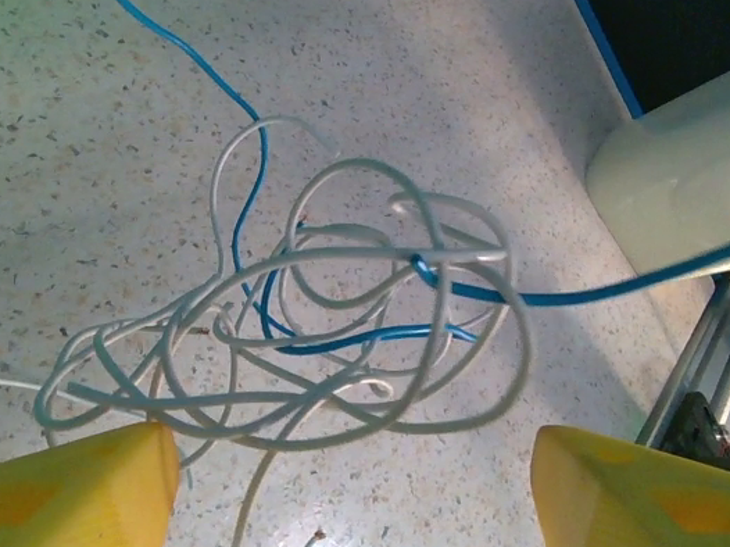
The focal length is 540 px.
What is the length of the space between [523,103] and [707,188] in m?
0.142

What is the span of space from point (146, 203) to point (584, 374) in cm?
29.8

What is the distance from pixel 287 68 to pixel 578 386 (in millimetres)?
267

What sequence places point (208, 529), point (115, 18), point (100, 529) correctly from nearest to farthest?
point (100, 529), point (208, 529), point (115, 18)

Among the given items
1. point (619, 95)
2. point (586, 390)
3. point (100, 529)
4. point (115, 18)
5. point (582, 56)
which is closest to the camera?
point (100, 529)

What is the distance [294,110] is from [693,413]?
38.6 cm

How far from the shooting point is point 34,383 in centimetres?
17.0

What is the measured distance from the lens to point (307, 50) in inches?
11.27

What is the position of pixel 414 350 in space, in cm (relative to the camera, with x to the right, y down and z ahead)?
(2.5, 3.9, 27.7)

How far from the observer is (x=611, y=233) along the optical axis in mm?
447

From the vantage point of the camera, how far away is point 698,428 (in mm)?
431

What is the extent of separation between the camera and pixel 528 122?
41.3cm

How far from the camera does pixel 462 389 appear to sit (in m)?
0.292

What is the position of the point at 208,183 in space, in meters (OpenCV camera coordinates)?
(-0.067, -0.038, 0.228)

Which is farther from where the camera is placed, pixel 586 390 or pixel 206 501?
pixel 586 390

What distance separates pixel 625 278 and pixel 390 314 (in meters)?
0.260

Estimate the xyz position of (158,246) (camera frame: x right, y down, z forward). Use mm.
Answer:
(-81, -11, 208)

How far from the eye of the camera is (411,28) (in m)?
0.351

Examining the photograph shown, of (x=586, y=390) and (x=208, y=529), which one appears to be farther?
(x=586, y=390)

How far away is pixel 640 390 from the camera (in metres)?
0.409

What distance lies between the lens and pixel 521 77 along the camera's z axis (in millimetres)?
427

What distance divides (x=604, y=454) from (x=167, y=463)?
6.9 cm
